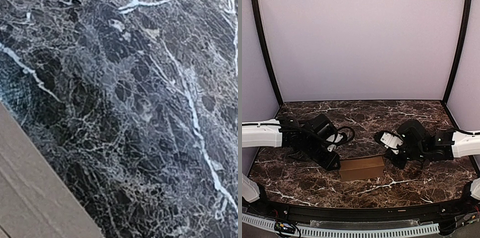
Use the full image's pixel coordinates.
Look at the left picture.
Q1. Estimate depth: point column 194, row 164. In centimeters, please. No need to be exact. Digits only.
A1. 26

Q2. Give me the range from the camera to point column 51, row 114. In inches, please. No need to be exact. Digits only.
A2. 9

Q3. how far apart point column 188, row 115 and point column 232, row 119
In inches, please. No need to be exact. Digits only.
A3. 2

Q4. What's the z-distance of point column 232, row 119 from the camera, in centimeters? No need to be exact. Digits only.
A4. 29

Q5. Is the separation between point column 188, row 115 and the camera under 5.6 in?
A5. No.

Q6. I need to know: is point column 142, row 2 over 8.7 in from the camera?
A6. Yes.

